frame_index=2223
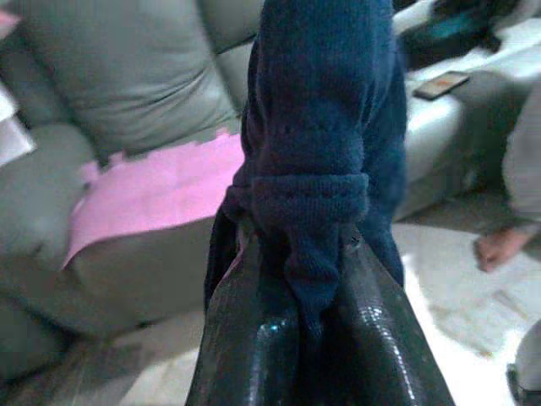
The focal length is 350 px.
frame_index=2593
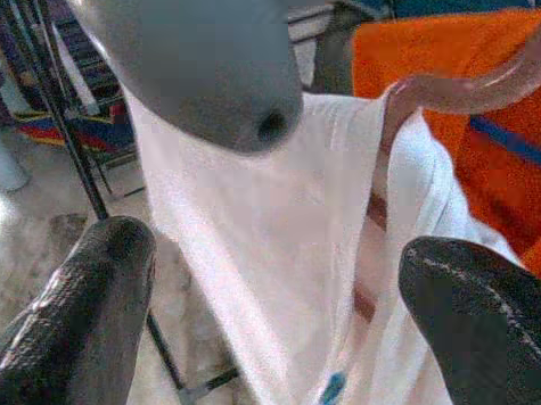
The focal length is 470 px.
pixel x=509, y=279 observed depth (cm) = 7.5
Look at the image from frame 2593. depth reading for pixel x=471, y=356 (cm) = 7.6
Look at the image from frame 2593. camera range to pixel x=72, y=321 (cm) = 6.2
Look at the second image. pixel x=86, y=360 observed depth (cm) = 6.2
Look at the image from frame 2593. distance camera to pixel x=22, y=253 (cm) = 102.6
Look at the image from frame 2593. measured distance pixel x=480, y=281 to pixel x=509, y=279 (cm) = 0.4
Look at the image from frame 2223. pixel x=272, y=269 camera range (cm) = 6.4
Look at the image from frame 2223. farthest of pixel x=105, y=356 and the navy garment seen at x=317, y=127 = pixel x=105, y=356
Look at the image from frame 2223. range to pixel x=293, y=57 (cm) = 6.0
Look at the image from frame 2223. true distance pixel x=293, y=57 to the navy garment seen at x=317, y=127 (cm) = 1.3
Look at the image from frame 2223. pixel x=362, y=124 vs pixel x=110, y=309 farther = pixel x=110, y=309
